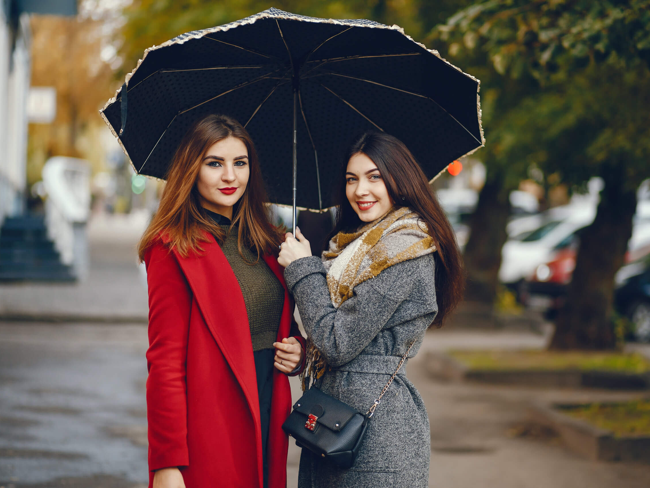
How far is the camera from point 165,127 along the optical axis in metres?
3.01

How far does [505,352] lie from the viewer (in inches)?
371

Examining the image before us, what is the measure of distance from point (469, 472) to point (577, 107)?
3.68m

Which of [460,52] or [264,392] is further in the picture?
[460,52]

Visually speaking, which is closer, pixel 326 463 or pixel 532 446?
pixel 326 463

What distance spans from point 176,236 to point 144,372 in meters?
5.77

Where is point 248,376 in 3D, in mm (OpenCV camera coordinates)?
(-253, 442, 2580)

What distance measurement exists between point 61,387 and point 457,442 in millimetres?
3630

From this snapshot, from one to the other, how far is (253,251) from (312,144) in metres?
0.74

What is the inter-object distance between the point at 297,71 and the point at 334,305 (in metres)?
1.01

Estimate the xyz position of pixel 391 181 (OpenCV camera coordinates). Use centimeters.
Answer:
(23, -22, 270)

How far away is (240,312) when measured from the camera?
2606mm

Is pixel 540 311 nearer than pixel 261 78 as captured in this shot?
No

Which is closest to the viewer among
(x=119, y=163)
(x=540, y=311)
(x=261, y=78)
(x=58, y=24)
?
(x=261, y=78)

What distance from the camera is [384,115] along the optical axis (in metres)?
3.19

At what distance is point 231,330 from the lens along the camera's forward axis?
101 inches

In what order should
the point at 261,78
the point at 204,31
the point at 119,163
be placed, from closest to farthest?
the point at 204,31
the point at 261,78
the point at 119,163

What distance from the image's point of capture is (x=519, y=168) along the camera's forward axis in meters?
8.78

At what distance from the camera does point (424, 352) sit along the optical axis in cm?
1021

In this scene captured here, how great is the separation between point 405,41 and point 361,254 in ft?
2.49

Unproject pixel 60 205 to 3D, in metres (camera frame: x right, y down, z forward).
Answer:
(-5.20, -0.76, 15.29)

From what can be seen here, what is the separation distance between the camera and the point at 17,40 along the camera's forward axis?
20660mm

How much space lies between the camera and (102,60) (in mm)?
22673
